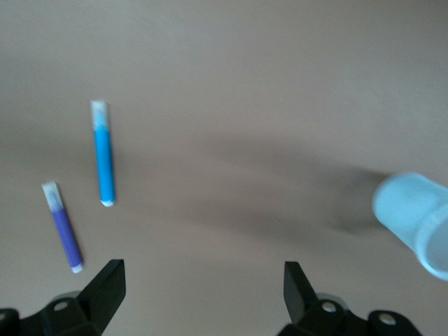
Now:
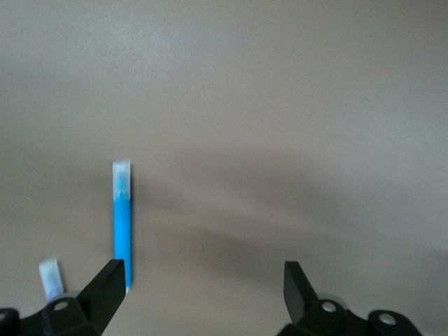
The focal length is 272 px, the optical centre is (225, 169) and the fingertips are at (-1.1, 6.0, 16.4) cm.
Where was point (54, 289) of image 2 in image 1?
[55, 203]
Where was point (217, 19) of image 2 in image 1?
out of view
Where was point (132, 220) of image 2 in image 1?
[111, 151]
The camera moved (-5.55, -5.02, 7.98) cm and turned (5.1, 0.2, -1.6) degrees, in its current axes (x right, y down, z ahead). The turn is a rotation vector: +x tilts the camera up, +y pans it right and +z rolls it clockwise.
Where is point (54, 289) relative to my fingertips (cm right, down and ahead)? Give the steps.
Match in image 1: (55, 203)
Lens distortion: small
Corrected for the turn = (55, 203) rotated by (-5.1, -0.2, 1.6) degrees = (50, 223)
Parallax in y = 223 − 289 = -66 px
Pixels from centre = 223 − 169 = 54 px
Depth = (focal length × move down − pixels from centre × move ahead) / parallax = (272 × (-5.02) − 54 × 7.98) / (-66) = (-1365.44 − 430.92) / (-66) = -1796.36 / (-66) = 27.2 cm
Right of the camera ≈ -17.3 cm
Down from the camera ≈ 12.3 cm
From the fingertips = (right, down, depth) − fingertips = (-17.3, 12.3, 27.2) − (-1.1, 6.0, 16.4) = (-16.2, 6.3, 10.8) cm
Between the fingers? no
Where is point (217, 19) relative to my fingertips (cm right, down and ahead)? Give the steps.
Match in image 1: out of view, so can't triangulate
Estimated depth ≈ 22.6 cm
Right of the camera = (x − centre x) × depth / focal length = (217 − 225) × 22.6 / 272 = -0.7 cm
Down from the camera = (y − centre y) × depth / focal length = (19 − 169) × 22.6 / 272 = -12.5 cm
From the fingertips = (right, down, depth) − fingertips = (-0.7, -12.5, 22.6) − (-1.1, 6.0, 16.4) = (0.4, -18.5, 6.2) cm
Between the fingers? no
